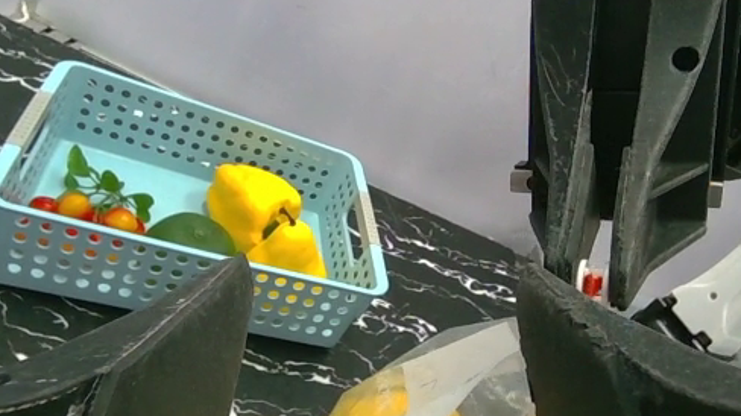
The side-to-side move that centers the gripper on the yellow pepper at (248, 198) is 123 millimeters to the left.
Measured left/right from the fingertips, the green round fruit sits 151 millimeters to the left.
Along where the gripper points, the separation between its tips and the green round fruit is 201 millimeters.
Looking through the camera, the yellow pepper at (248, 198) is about 526 millimeters away.
